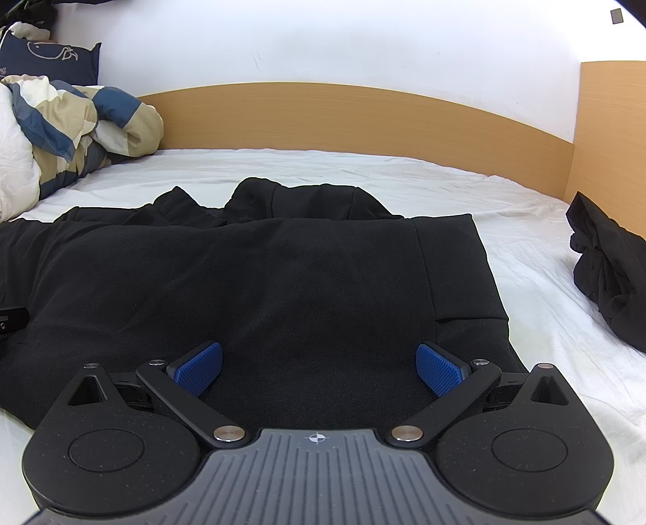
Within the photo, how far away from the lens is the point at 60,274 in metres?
0.176

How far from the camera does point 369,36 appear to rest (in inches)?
27.61

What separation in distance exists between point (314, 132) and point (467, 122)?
1.516 feet

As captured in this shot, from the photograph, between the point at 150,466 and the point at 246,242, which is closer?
the point at 150,466

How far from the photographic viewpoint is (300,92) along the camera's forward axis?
2.629ft

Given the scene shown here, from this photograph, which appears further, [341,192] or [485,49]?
[485,49]

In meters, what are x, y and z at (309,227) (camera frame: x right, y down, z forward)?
(-0.006, -0.035, 0.224)

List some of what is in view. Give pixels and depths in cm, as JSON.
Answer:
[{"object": "wooden headboard", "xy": [343, 117], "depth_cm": 81.8}]

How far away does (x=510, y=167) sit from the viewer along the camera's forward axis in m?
0.780

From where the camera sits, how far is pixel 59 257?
7.34 inches

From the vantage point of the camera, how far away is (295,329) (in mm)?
160

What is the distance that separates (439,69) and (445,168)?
314 mm

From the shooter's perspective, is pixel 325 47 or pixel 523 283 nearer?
pixel 523 283

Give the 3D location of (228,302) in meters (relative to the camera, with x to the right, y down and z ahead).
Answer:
(-0.051, 0.016, 0.171)

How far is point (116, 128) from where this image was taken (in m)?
0.725

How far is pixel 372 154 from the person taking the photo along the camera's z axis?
2.805 ft

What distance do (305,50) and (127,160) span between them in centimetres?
67.8

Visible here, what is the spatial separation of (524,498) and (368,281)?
158mm
